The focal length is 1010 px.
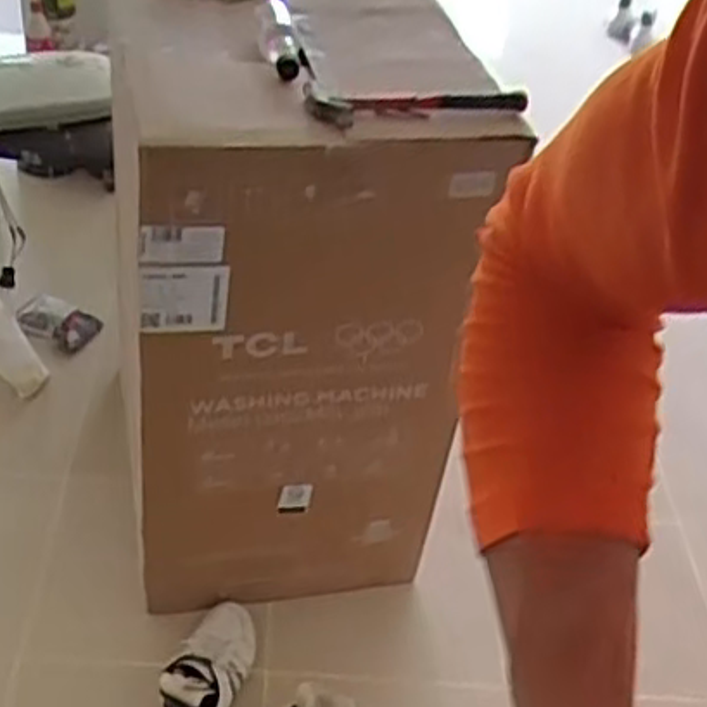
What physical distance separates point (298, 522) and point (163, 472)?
0.279 metres

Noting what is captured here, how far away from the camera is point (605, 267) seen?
0.409 meters

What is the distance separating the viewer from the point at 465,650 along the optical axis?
1.815 metres

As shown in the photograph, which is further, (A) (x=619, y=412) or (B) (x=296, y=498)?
(B) (x=296, y=498)

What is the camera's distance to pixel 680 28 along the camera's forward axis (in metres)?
0.325

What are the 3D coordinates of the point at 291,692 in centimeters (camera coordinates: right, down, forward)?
(-10.5, 57.6, 168.3)

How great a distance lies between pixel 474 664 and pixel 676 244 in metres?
1.590

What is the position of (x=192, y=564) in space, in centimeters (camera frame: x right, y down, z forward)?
(-28.2, 37.0, 174.3)

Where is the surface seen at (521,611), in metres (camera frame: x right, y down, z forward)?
(0.063, 0.097, 0.380)

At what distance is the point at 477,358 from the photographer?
0.428 metres

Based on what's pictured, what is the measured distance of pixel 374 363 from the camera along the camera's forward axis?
153.5 centimetres

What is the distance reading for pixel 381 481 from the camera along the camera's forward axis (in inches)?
67.92

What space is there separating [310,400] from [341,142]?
0.430m

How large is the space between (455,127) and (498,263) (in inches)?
37.27

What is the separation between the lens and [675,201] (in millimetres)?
325

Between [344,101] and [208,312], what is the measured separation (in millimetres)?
333

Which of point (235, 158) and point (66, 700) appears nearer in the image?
point (235, 158)

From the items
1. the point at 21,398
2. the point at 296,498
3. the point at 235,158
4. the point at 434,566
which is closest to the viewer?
the point at 235,158

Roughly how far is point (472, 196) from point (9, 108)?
1.095 metres

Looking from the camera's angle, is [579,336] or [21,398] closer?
[579,336]

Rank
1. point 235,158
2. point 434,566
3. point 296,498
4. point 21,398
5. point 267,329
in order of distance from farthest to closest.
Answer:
1. point 21,398
2. point 434,566
3. point 296,498
4. point 267,329
5. point 235,158

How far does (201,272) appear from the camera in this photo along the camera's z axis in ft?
4.400

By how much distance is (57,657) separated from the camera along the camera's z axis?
1793 millimetres
